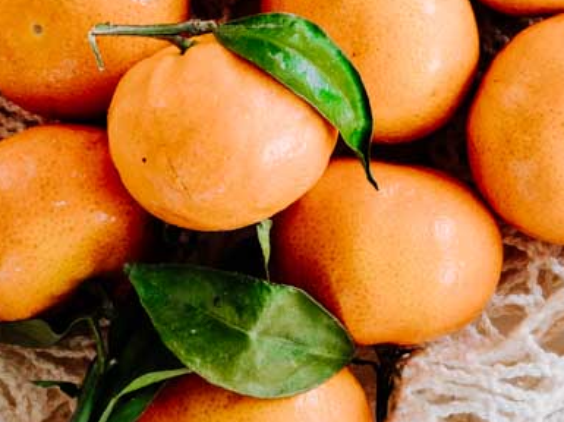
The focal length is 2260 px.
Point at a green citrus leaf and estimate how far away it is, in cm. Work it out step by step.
Location: (242, 328)
Edges: (134, 287), (344, 367)
Apparent size = √((344 - 134)² + (367 - 287)²) = 225 px
True size ≈ 6.2 cm
Distance = focal length · true size / apparent size = 2260 · 6.2 / 225 = 62.3 cm
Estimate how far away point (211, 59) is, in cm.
60.3
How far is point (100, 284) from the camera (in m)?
0.65
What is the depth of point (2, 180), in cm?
64.7
